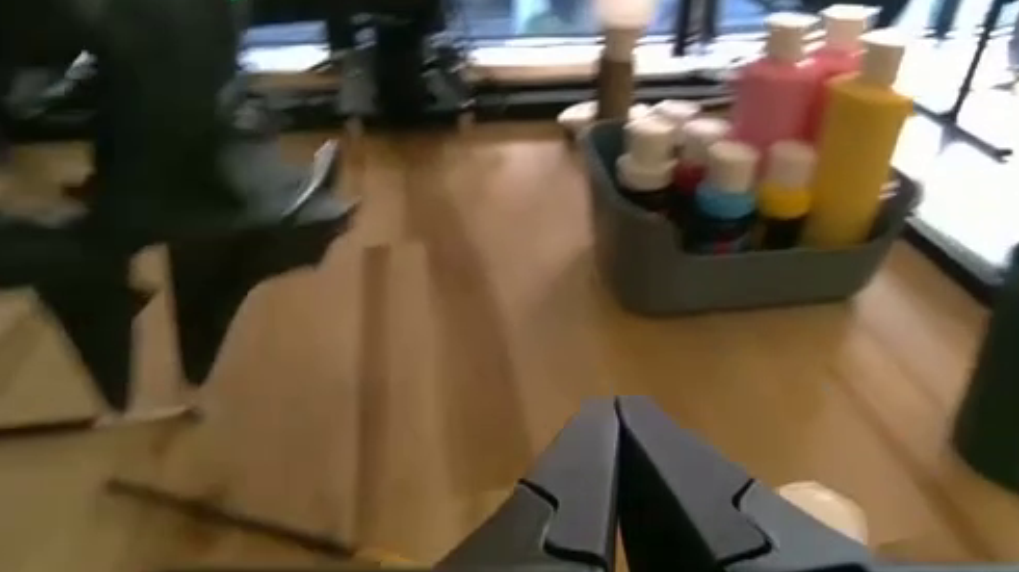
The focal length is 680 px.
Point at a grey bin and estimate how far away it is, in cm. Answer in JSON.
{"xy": [664, 281], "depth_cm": 40.6}
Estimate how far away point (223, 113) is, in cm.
27.7
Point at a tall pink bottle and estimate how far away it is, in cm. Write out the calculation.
Pixel: (776, 86)
Edges: (768, 147), (784, 13)
Span in pixels = √((784 − 768)² + (147 − 13)²) = 135 px
Actual span ≈ 7.8 cm
Depth = focal length × actual span ÷ span in pixels = 680 × 7.8 ÷ 135 = 39.3 cm
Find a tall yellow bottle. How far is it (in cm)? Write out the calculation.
Pixel: (868, 113)
Edges: (845, 245), (880, 31)
Span in pixels = √((880 − 845)² + (245 − 31)²) = 217 px
Actual span ≈ 12.7 cm
Depth = focal length × actual span ÷ span in pixels = 680 × 12.7 ÷ 217 = 39.8 cm
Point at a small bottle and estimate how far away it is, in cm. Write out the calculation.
Pixel: (785, 188)
Edges: (778, 247), (790, 142)
Span in pixels = √((790 − 778)² + (247 − 142)²) = 106 px
Actual span ≈ 6.5 cm
Depth = focal length × actual span ÷ span in pixels = 680 × 6.5 ÷ 106 = 41.7 cm
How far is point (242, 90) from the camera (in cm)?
29.0
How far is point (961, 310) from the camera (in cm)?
45.1
